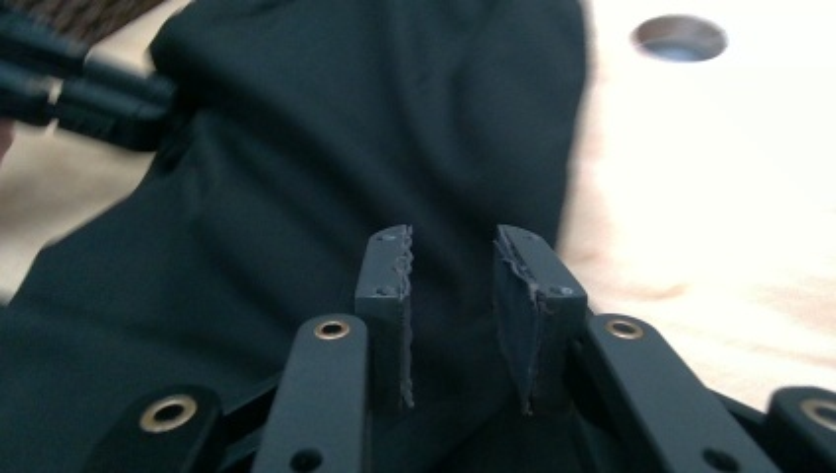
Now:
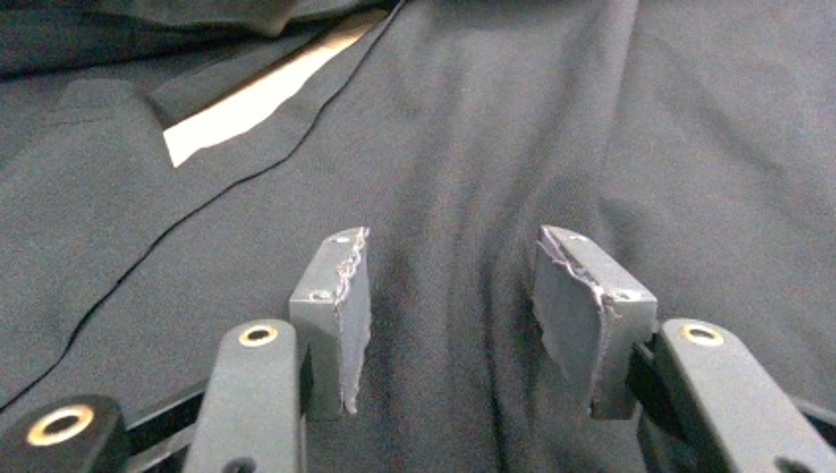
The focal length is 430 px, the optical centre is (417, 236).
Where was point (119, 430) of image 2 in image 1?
on the gripper
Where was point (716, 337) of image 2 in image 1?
on the gripper
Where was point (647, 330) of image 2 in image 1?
on the gripper
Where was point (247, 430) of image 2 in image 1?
on the gripper
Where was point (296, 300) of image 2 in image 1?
on the gripper
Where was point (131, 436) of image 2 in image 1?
on the gripper
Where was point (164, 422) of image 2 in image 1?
on the gripper
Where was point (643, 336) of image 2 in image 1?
on the gripper
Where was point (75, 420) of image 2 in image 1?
on the gripper
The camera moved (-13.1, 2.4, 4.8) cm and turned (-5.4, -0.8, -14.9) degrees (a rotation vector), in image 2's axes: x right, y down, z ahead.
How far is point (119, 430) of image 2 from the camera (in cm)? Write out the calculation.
Same point in image 1: it moves with the camera, so can't triangulate
Depth: about 5.5 cm
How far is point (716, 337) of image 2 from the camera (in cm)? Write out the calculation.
Same point in image 1: it moves with the camera, so can't triangulate
Depth: about 6.2 cm
